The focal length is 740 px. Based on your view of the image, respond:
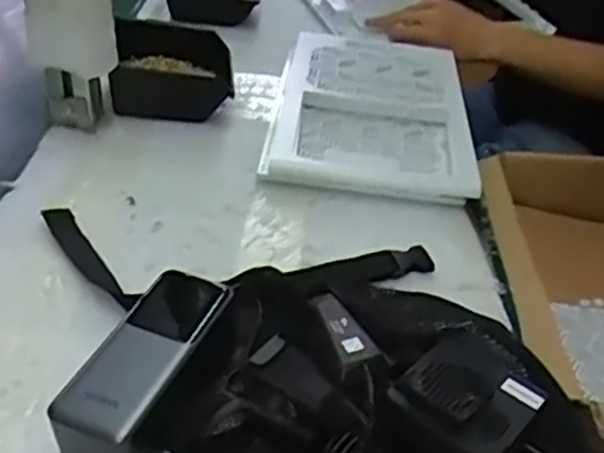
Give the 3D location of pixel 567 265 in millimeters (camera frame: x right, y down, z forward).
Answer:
(432, 64, 1179)

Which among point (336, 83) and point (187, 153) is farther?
point (336, 83)

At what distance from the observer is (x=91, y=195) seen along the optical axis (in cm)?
65.6

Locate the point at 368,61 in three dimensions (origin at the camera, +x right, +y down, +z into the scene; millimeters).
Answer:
(84, -210, 936)

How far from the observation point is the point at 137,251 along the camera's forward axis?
61.0 centimetres

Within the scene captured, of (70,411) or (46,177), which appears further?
(46,177)

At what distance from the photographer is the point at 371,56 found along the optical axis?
0.967 m

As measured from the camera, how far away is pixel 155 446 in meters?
0.440

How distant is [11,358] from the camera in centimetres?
50.1

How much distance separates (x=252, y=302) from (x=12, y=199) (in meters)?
0.242

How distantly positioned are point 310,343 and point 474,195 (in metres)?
0.321

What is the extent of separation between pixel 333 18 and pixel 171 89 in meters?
0.448

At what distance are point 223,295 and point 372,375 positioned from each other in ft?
0.398

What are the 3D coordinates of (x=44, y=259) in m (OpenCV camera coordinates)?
(-0.200, 0.026, 0.582)

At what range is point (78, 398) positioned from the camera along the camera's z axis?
0.420 m

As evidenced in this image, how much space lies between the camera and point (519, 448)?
0.452 metres

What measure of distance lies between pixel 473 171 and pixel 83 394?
0.458m

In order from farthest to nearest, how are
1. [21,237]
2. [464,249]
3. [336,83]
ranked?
[336,83]
[464,249]
[21,237]

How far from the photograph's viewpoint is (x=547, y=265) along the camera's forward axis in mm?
1202

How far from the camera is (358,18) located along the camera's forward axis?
1130 mm

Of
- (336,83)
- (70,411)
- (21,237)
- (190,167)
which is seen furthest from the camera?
(336,83)

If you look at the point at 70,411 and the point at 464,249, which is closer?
the point at 70,411

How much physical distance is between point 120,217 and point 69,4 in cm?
19.1
